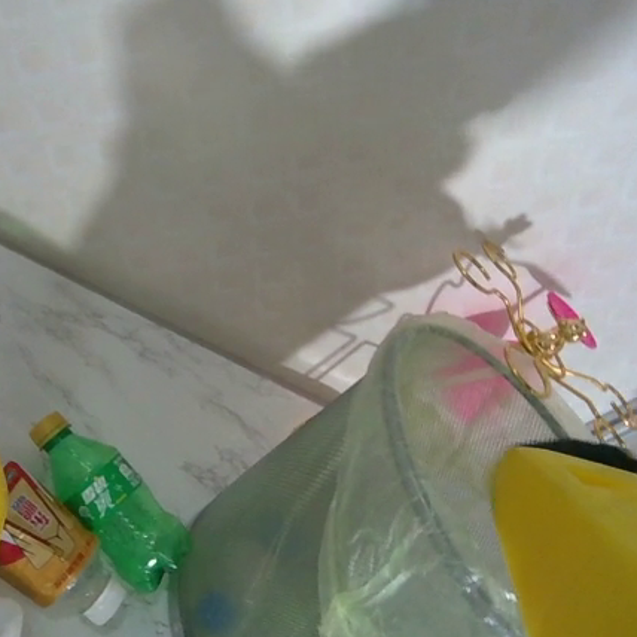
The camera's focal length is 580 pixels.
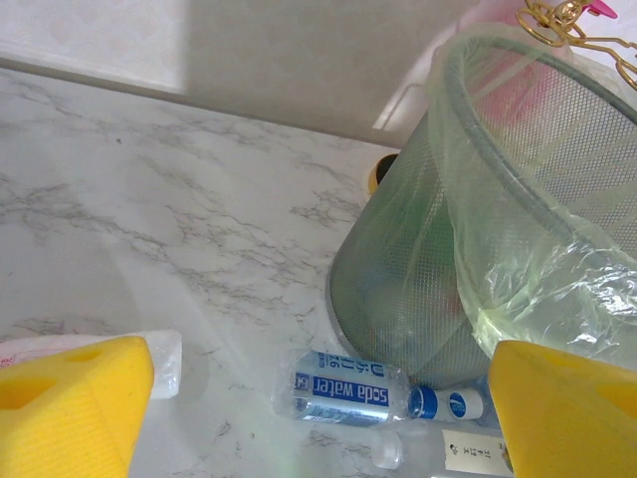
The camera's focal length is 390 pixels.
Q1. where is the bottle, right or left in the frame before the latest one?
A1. left

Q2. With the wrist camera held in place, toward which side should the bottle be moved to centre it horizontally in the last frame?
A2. left

